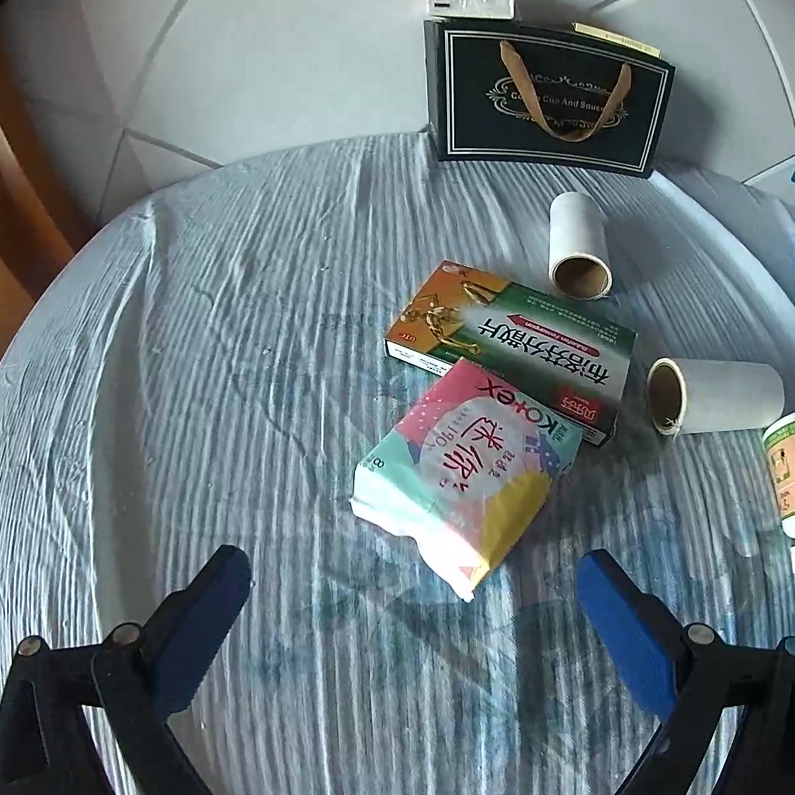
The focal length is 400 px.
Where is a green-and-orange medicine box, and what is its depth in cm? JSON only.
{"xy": [514, 346], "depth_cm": 22.3}
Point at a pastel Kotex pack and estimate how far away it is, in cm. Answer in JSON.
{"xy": [465, 474], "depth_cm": 16.2}
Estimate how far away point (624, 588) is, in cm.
8.5
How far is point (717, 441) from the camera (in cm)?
20.8
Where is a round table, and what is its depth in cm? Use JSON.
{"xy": [153, 388], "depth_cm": 25.4}
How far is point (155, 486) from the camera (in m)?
0.218
